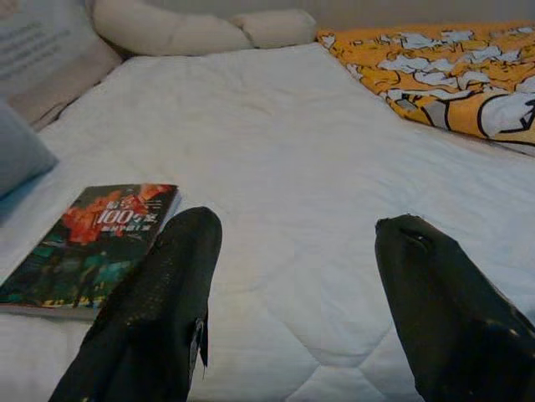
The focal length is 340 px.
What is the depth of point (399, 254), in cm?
8.6
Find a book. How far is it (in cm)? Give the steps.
Position in the image: (93, 238)
Opposite edges: (40, 308), (147, 183)
Apparent size = sqrt((147 - 40)**2 + (308 - 183)**2) = 165 px
Actual size ~ 20.4 cm
Depth = focal length * actual size / apparent size = 340 * 20.4 / 165 = 42.0 cm
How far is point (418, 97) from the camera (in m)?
0.682
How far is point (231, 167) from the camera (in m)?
0.532
